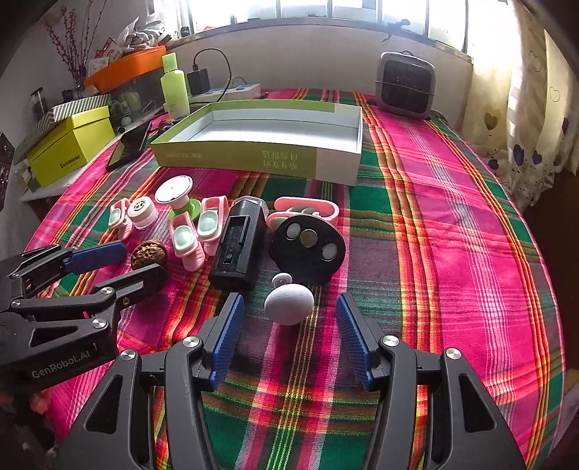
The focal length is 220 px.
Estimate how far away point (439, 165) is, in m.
0.23
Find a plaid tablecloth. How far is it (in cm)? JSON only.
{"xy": [452, 235], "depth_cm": 15.3}
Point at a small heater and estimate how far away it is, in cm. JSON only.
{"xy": [405, 85], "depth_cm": 29.6}
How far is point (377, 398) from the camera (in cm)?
8.8
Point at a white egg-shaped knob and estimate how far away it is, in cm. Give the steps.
Pixel: (288, 303)
Opposite edges: (268, 294), (312, 308)
Span in the image = √((312 - 268)² + (308 - 294)²) = 46 px
True span ≈ 2.4 cm
Distance from the camera = focal length × true span / span in the image = 220 × 2.4 / 46 = 11.5 cm
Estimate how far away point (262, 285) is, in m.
0.14
